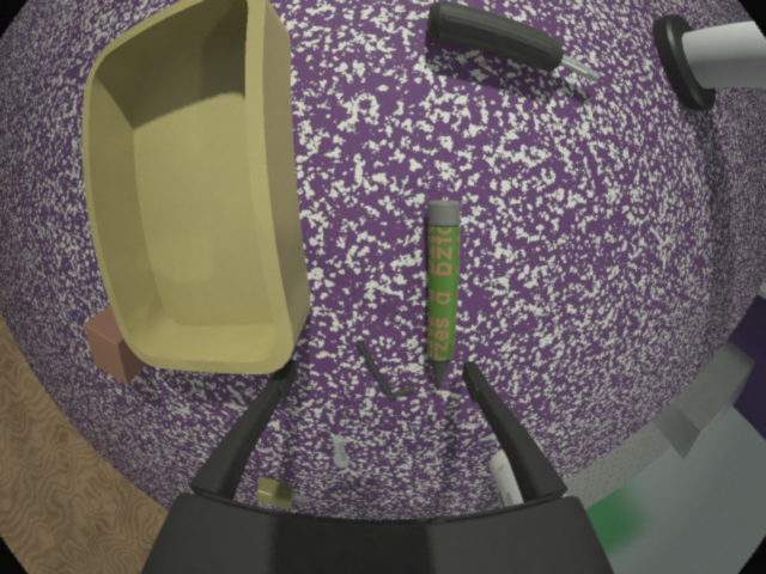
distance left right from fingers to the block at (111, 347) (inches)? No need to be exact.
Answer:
Measured sideways from the fingers, the position of the block at (111, 347) is 7in to the left.
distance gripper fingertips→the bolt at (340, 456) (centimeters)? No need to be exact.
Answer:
From the end effector fingertips to the bolt at (340, 456) it is 10cm.
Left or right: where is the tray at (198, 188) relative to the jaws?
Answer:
The side of the gripper that the tray at (198, 188) is on is the left.
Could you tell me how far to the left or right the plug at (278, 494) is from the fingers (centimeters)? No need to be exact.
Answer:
To be in line with the plug at (278, 494), the fingertips should slide 10cm to the left.
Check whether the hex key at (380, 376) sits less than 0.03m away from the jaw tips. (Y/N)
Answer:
Y
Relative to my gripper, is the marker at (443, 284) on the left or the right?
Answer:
With respect to the fingers, the marker at (443, 284) is located on the right.
